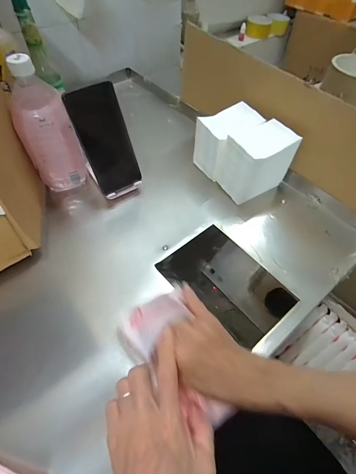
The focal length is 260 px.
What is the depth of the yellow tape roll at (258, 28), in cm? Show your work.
Edges: (246, 27), (270, 27)
Physical span across the view ~ 9.7 cm
Apparent span = 270 - 246 = 24 px
Distance = focal length * physical span / apparent span = 260 * 9.7 / 24 = 105.1 cm
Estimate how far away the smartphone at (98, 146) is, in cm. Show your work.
Edges: (84, 86), (121, 196)
Physical span across the view ~ 18.6 cm
Apparent span = sqrt((121 - 84)**2 + (196 - 86)**2) = 116 px
Distance = focal length * physical span / apparent span = 260 * 18.6 / 116 = 41.7 cm
